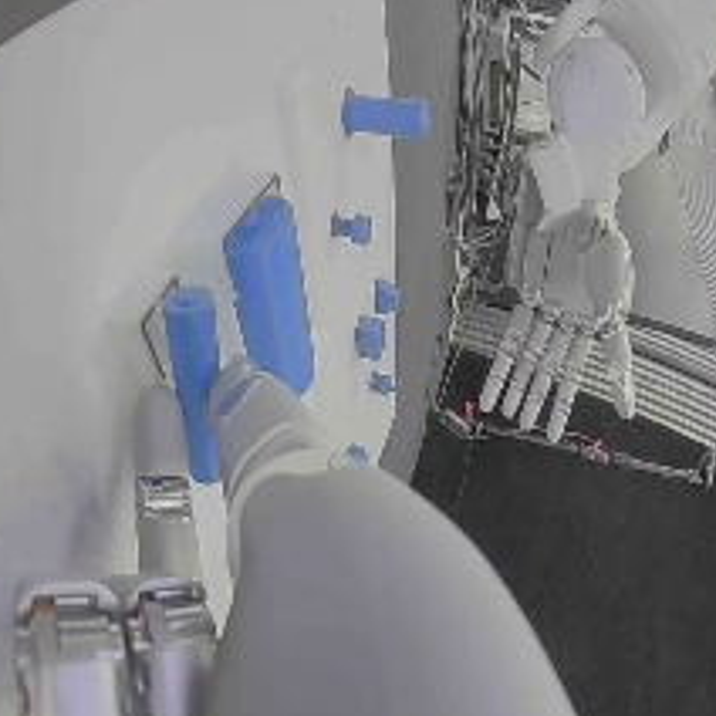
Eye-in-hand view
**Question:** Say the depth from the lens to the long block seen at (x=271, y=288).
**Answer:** Around 153 millimetres.

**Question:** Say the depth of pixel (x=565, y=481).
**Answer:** Around 1125 millimetres.

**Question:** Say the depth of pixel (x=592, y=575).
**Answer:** Around 983 millimetres.

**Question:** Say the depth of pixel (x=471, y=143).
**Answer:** Around 710 millimetres.

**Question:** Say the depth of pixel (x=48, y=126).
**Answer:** Around 94 millimetres.

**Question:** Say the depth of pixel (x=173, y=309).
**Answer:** Around 122 millimetres.

